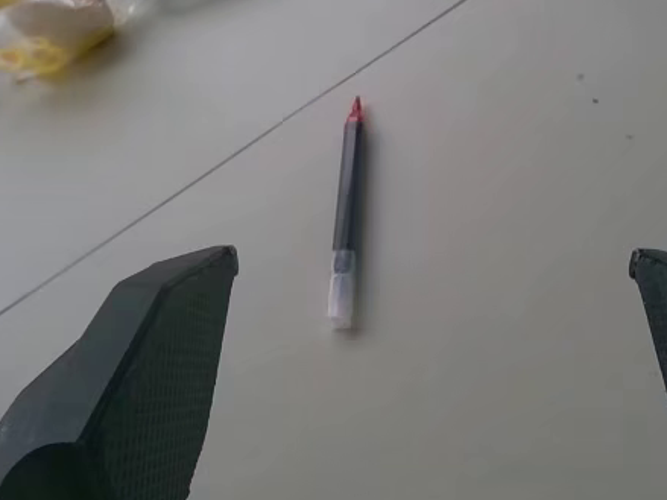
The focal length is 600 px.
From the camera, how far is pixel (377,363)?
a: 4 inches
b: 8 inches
b

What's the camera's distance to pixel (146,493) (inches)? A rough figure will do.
3 inches.

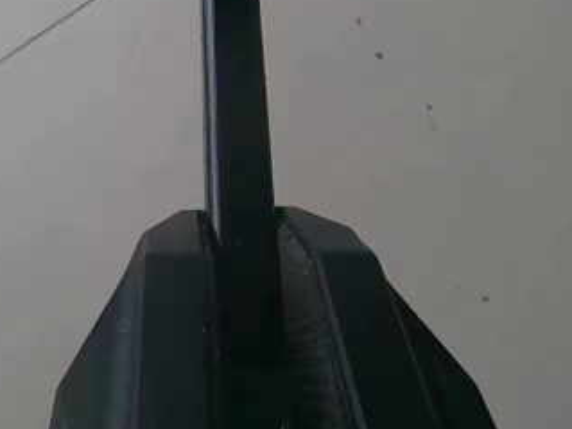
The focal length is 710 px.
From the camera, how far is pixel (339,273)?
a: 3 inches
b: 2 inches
a

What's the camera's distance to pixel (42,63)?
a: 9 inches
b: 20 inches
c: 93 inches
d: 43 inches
a

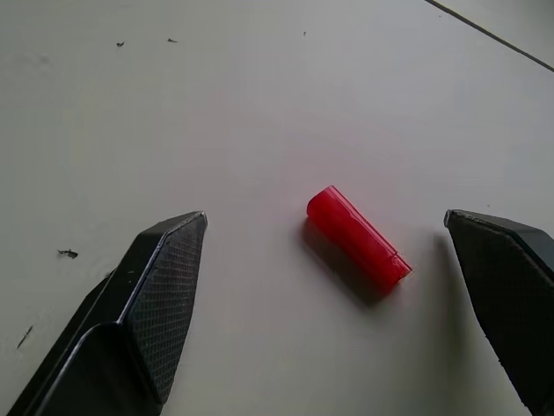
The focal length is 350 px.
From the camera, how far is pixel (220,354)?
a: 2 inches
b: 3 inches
b

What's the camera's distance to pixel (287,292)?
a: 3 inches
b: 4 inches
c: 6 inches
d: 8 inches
b

